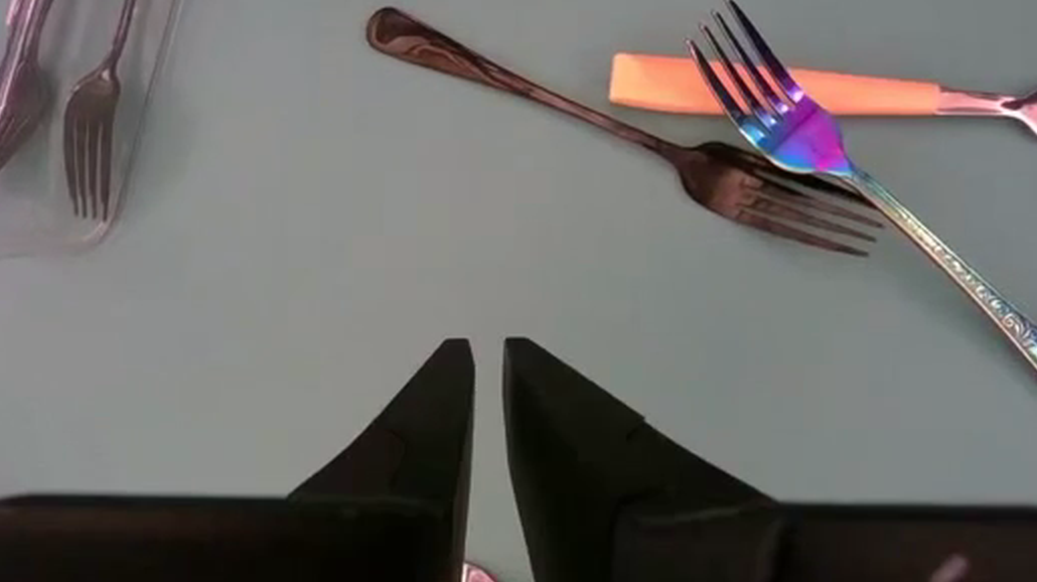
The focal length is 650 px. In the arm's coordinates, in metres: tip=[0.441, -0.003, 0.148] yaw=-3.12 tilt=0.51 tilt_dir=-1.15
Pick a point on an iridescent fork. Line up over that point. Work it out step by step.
Iridescent fork: pixel (862, 184)
Going straight down, the gripper lands at: (534, 344)
Error right in the picture ≈ 0.115 m
Error up in the picture ≈ 0.055 m
Picture right, in the arm's axes = (cos(yaw), sin(yaw)) = (cos(-3.12), sin(-3.12)) = (-1.000, -0.022)
Picture up, in the arm's axes = (-sin(yaw), cos(yaw)) = (0.022, -1.000)
Move = error right × picture right + error up × picture up = 0.115 × (-1.000, -0.022) + 0.055 × (0.022, -1.000) = (-0.114, -0.058) m
Goal = tip + move = (0.441, -0.003) + (-0.114, -0.058) = (0.327, -0.061) m
Length of the move = √((-0.114)² + (-0.058)²) = 0.128 m
Already lined up (within 0.02 m)? 0.128 ≥ 0.02, so no
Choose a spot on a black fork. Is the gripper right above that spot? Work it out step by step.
Black fork: pixel (619, 135)
Going straight down, the gripper lands at: (534, 344)
Error right in the picture ≈ 0.036 m
Error up in the picture ≈ 0.081 m
Picture right, in the arm's axes = (cos(yaw), sin(yaw)) = (cos(-3.12), sin(-3.12)) = (-1.000, -0.022)
Picture up, in the arm's axes = (-sin(yaw), cos(yaw)) = (0.022, -1.000)
Move = error right × picture right + error up × picture up = 0.036 × (-1.000, -0.022) + 0.081 × (0.022, -1.000) = (-0.034, -0.082) m
Goal = tip + move = (0.441, -0.003) + (-0.034, -0.082) = (0.407, -0.085) m
Length of the move = √((-0.034)² + (-0.082)²) = 0.089 m
Lined up (within 0.02 m)? 0.089 ≥ 0.02, so no
